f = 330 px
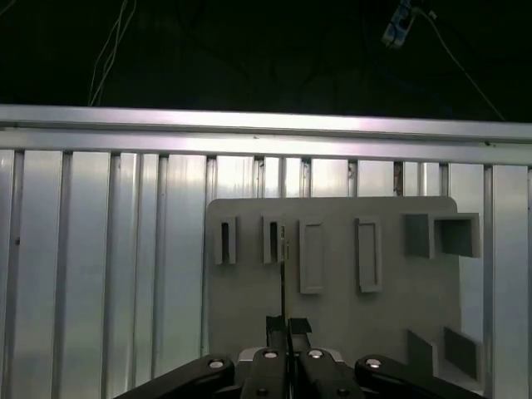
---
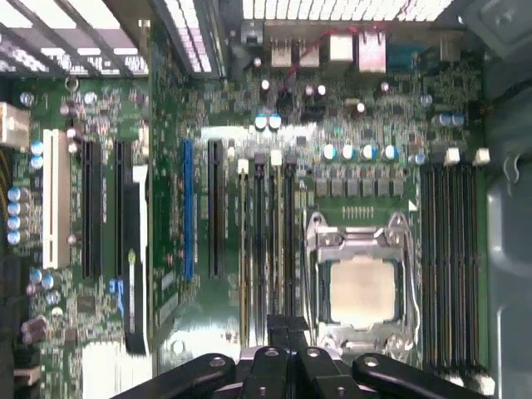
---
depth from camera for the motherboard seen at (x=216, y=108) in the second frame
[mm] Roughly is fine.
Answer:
222 millimeters
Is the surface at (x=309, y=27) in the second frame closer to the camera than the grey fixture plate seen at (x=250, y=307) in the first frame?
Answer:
Yes
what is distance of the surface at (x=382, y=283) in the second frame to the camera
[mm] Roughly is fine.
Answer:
216 millimeters
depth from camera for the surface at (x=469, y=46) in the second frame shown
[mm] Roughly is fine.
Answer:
220 millimeters
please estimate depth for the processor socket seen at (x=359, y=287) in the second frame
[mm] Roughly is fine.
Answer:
216 millimeters
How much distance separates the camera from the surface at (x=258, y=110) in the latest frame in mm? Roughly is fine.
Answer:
223 millimeters
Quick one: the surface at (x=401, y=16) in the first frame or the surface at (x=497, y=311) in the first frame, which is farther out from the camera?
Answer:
The surface at (x=401, y=16) in the first frame
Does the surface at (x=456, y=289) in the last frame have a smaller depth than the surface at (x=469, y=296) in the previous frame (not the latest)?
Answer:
Yes
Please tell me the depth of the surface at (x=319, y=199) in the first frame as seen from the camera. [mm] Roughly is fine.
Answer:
270 millimeters
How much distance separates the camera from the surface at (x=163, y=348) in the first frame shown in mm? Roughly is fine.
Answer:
268 millimeters
